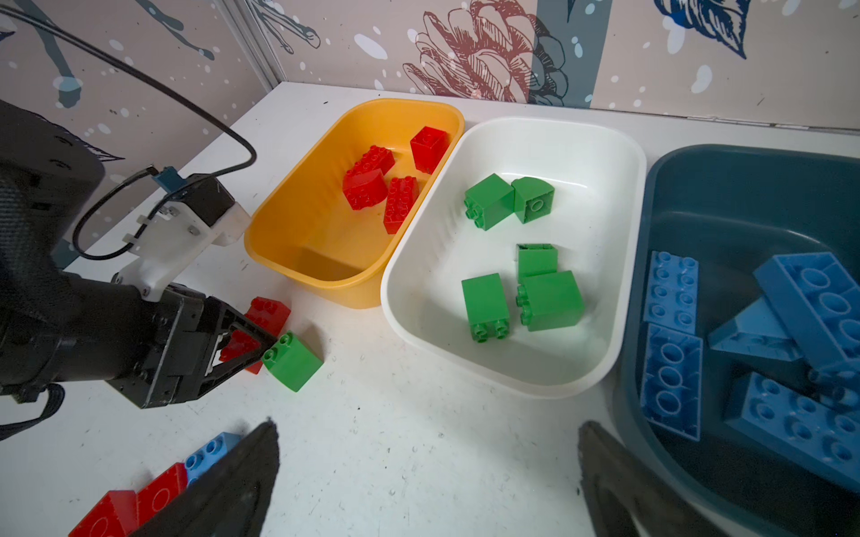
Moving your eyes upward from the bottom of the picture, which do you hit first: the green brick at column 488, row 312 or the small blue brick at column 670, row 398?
The small blue brick.
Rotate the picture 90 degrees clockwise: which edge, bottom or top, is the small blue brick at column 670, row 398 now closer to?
Bottom.
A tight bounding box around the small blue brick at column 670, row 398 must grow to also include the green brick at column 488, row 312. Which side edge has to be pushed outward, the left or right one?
Left.
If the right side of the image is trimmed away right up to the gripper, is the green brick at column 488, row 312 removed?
Yes.
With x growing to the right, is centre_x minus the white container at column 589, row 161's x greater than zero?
No.
